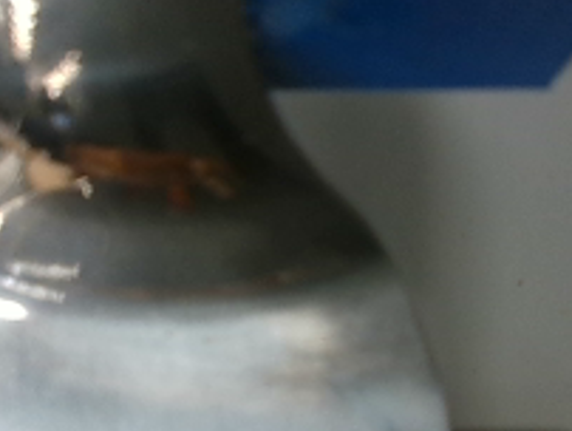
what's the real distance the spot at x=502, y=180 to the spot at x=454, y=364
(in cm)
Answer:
3.0 cm
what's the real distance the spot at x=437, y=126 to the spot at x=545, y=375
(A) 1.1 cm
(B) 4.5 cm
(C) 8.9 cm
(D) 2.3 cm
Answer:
(B)
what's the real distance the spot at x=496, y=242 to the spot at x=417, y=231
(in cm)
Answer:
1.3 cm
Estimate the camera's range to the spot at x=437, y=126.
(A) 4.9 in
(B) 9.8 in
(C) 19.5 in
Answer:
(A)
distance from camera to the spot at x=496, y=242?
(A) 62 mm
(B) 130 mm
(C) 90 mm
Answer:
(B)
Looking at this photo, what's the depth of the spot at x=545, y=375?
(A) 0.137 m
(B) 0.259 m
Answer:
(A)
